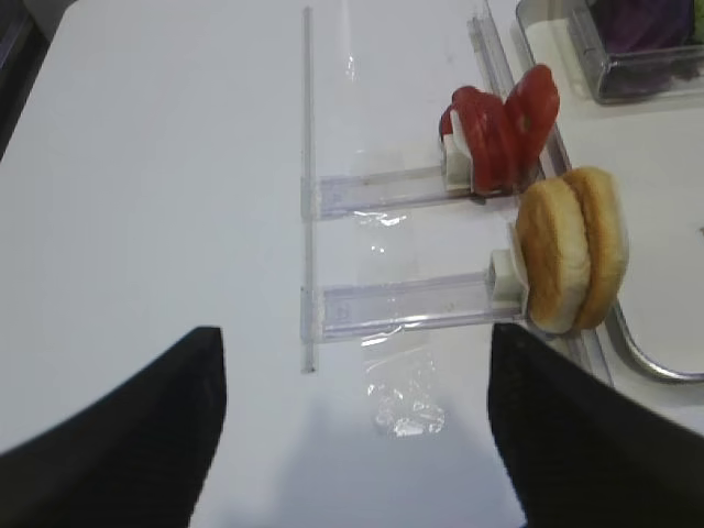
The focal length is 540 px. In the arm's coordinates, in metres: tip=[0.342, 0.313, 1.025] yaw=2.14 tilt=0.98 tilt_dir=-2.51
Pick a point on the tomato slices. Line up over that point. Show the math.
Tomato slices: pixel (502, 120)
Going straight down, the gripper lands at: (393, 513)
Error right in the image: about 0.091 m
Error up in the image: about 0.237 m
Image right, in the arm's axes = (cos(yaw), sin(yaw)) = (cos(2.14), sin(2.14)) = (-0.539, 0.842)
Image up, in the arm's axes = (-sin(yaw), cos(yaw)) = (-0.842, -0.539)
Move = error right * image right + error up * image up = 0.091 * (-0.539, 0.842) + 0.237 * (-0.842, -0.539) = (-0.249, -0.051) m
Goal = tip + move = (0.342, 0.313) + (-0.249, -0.051) = (0.093, 0.262) m
Length of the move = sqrt((-0.249)^2 + (-0.051)^2) = 0.254 m
Lined up already (within 0.02 m)? 0.254 >= 0.02, so no
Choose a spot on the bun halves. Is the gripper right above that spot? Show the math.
Bun halves: pixel (572, 264)
Going straight down, the gripper lands at: (393, 513)
Error right in the image: about 0.103 m
Error up in the image: about 0.103 m
Image right, in the arm's axes = (cos(yaw), sin(yaw)) = (cos(2.14), sin(2.14)) = (-0.539, 0.842)
Image up, in the arm's axes = (-sin(yaw), cos(yaw)) = (-0.842, -0.539)
Move = error right * image right + error up * image up = 0.103 * (-0.539, 0.842) + 0.103 * (-0.842, -0.539) = (-0.142, 0.031) m
Goal = tip + move = (0.342, 0.313) + (-0.142, 0.031) = (0.200, 0.344) m
Length of the move = sqrt((-0.142)^2 + 0.031^2) = 0.145 m
Lined up (within 0.02 m)? 0.145 >= 0.02, so no
